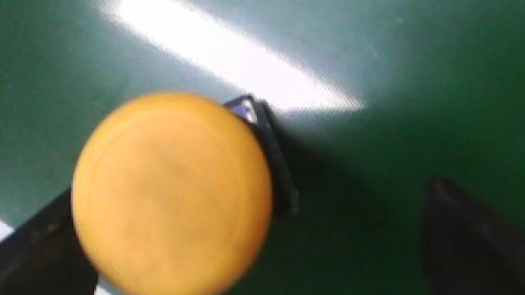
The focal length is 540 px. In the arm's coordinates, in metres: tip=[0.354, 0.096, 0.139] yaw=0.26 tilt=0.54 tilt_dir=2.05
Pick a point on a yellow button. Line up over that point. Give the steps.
Yellow button: at (173, 196)
Where the gripper would land: (270, 224)
Offset right in the picture ≈ -0.011 m
Offset up in the picture ≈ 0.008 m
Picture right, in the arm's axes = (cos(yaw), sin(yaw)) = (cos(0.26), sin(0.26)) = (0.966, 0.257)
Picture up, in the arm's axes = (-sin(yaw), cos(yaw)) = (-0.257, 0.966)
Move = offset right * picture right + offset up * picture up = -0.011 * (0.966, 0.257) + 0.008 * (-0.257, 0.966) = (-0.013, 0.005) m
Target = tip + move = (0.354, 0.096) + (-0.013, 0.005) = (0.341, 0.101) m
Distance to move = sqrt((-0.013)^2 + 0.005^2) = 0.014 m
Lined up before the move (within 0.02 m)? 0.014 < 0.02, so yes
